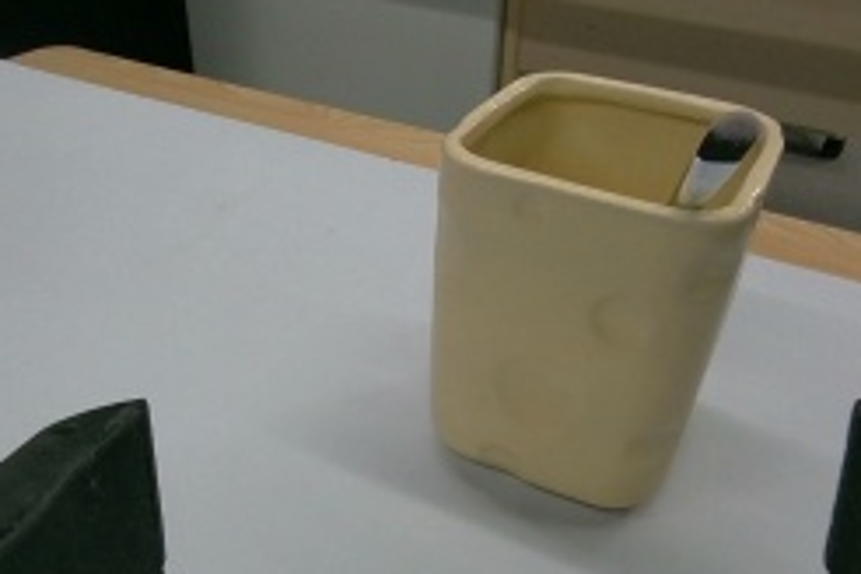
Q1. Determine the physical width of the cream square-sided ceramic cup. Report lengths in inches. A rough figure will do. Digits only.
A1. 3

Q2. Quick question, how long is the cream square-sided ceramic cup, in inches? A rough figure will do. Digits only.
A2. 5

